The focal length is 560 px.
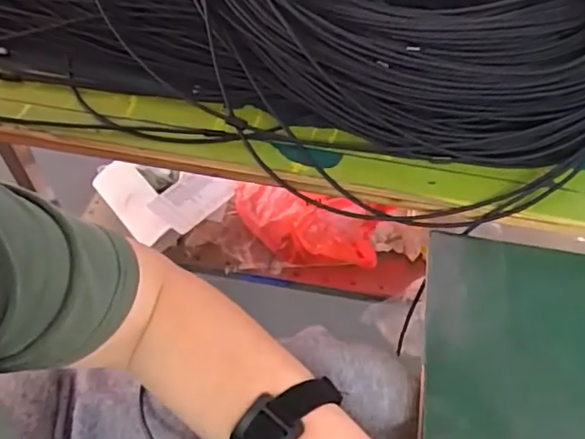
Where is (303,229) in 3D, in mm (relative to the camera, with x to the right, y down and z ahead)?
(17, 13, 773)

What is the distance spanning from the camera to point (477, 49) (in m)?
0.487

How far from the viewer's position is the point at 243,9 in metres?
0.540

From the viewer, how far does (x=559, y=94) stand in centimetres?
46.9

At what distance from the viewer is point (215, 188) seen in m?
0.883

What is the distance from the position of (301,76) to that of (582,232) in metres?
0.298

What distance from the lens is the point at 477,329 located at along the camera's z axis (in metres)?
0.454

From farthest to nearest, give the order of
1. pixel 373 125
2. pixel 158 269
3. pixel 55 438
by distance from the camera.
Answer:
pixel 373 125, pixel 55 438, pixel 158 269

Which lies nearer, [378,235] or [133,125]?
[133,125]

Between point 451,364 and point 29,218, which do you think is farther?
point 451,364

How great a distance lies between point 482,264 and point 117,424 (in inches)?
12.51

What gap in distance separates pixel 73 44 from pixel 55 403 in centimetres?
34.3

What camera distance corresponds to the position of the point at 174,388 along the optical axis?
1.263 feet

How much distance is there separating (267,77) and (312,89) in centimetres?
4.9

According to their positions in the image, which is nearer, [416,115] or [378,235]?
[416,115]

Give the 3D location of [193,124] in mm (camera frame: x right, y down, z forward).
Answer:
(-93, -92, 546)

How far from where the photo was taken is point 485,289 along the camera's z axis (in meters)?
0.471

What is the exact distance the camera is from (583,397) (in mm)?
425

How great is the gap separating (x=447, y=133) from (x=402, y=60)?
79mm

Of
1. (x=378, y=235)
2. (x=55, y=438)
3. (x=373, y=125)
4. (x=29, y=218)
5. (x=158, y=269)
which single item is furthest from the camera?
(x=378, y=235)

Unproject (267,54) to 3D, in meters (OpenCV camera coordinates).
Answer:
(-0.023, -0.159, 0.534)

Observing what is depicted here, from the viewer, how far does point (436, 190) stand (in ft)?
1.689

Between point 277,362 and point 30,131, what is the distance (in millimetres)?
339
